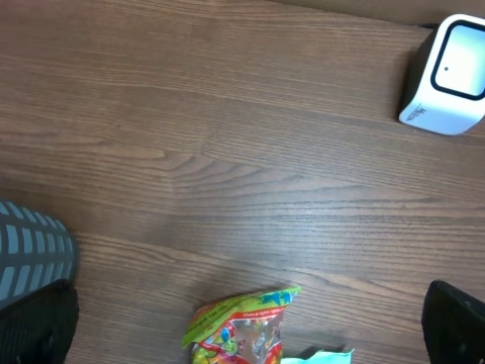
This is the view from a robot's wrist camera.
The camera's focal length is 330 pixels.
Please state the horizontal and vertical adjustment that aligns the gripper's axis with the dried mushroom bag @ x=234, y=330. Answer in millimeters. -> 12 millimeters left; 229 millimeters down
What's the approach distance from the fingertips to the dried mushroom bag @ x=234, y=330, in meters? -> 0.179 meters
